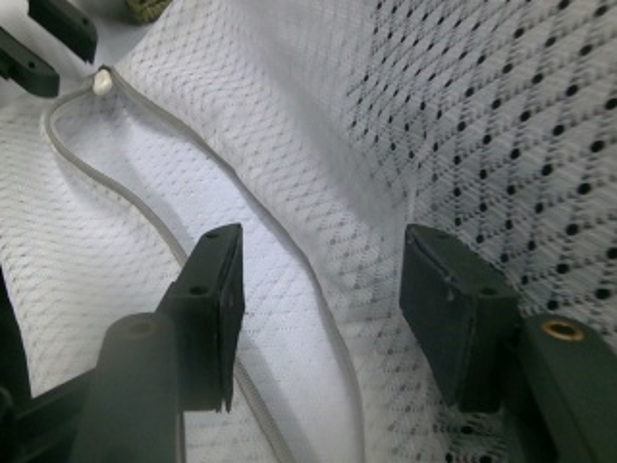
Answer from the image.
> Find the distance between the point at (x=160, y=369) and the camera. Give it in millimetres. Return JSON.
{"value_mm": 58}
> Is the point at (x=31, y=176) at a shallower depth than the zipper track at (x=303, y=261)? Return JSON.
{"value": false}
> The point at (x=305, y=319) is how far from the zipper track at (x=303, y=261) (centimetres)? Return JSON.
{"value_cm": 2.3}
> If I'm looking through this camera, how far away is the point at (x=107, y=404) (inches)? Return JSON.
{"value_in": 2.0}
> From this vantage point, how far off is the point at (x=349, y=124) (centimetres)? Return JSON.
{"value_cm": 16.7}
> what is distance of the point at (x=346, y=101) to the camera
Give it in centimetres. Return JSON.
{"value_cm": 16.7}
